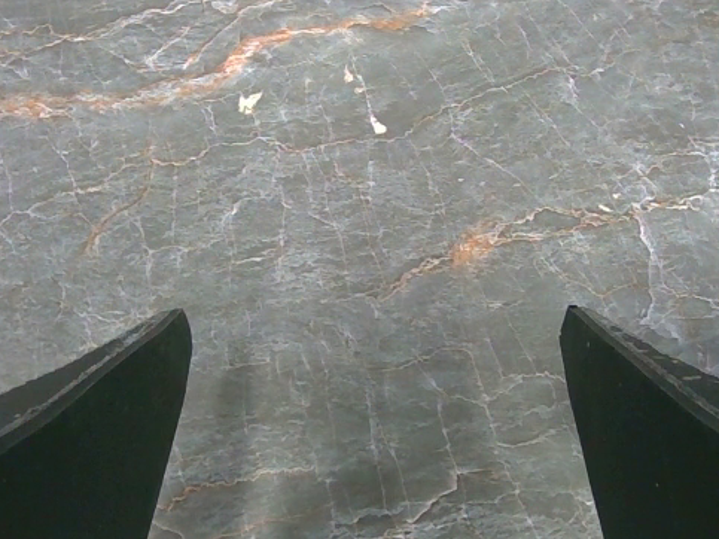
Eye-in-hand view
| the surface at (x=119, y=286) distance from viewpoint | 0.21 m |
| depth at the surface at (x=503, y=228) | 0.22 m |
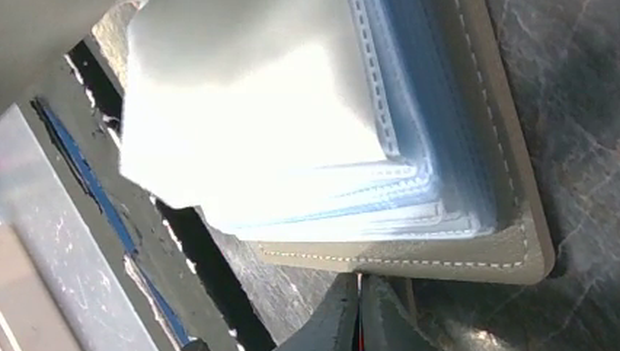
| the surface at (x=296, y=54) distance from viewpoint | 0.11 m |
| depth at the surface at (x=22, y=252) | 0.63 m |
